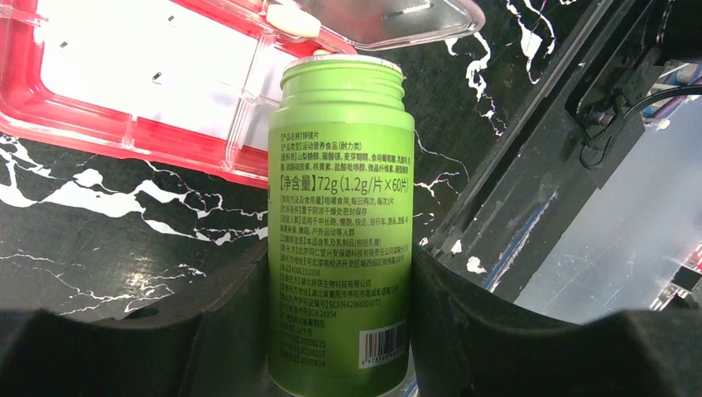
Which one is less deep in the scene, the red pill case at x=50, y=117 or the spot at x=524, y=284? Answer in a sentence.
Of the two, the red pill case at x=50, y=117 and the spot at x=524, y=284, the one nearest the camera is the red pill case at x=50, y=117.
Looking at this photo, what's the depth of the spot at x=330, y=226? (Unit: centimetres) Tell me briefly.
The spot at x=330, y=226 sits 10.0 cm from the camera.
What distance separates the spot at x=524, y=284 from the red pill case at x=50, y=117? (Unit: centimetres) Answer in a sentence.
As the crow flies, the spot at x=524, y=284 to the red pill case at x=50, y=117 is 35.3 cm.
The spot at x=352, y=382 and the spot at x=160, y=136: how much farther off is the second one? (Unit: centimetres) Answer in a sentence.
The additional distance from the camera to the spot at x=160, y=136, beyond the spot at x=352, y=382, is 3.1 cm.
